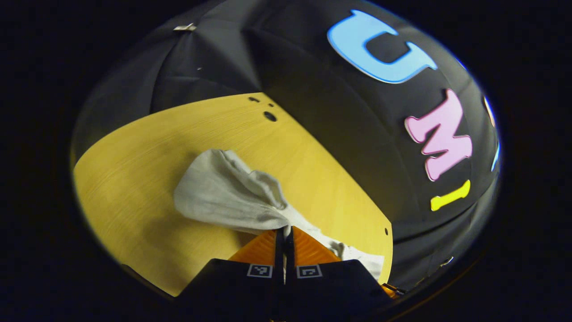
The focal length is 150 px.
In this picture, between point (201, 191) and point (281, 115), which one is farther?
point (281, 115)

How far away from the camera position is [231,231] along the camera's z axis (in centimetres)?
17.7

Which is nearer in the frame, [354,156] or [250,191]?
[250,191]

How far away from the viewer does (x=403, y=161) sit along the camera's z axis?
1.394 feet

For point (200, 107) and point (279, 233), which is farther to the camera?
point (200, 107)

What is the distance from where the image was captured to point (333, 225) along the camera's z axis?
1.087 feet

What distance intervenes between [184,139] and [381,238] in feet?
2.740

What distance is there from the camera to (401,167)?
0.445 m

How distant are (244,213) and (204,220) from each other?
4.9 cm

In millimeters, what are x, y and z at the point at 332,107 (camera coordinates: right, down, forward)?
(161, -219, 441)

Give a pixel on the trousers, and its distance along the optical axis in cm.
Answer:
(228,192), 14.7 cm

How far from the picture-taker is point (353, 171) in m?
0.559

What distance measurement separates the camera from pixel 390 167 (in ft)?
1.552

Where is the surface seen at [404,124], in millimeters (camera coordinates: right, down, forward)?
(411, -150, 353)

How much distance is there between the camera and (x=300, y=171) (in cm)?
38.0

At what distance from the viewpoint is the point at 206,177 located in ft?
0.491

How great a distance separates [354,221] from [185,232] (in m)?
0.474

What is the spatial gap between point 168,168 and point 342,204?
1.513 ft
